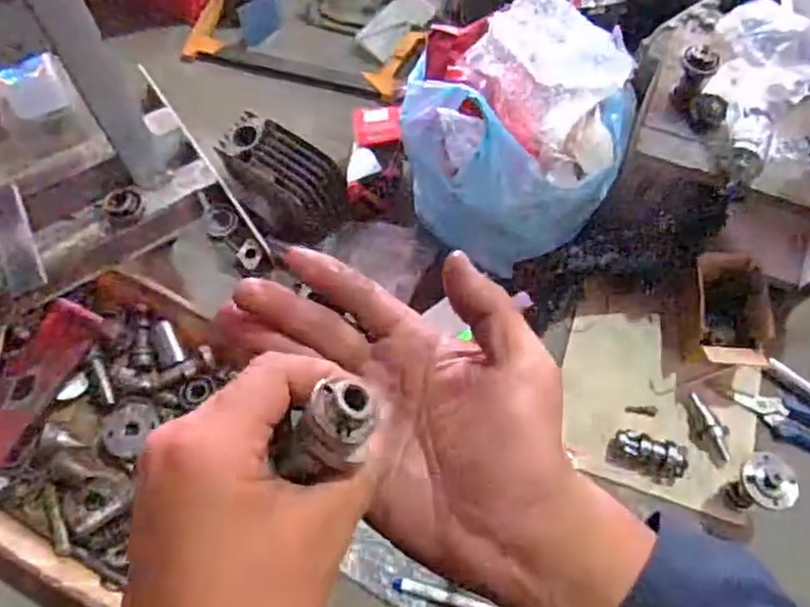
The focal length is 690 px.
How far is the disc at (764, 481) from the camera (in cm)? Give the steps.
Opposite edges: (719, 490), (799, 489)
Actual size ≈ 8.4 cm
Size in the image = √((799 - 719)² + (490 - 489)²) = 80 px
Distance from the camera = focal length · actual size / size in the image = 690 · 8.4 / 80 = 72.5 cm
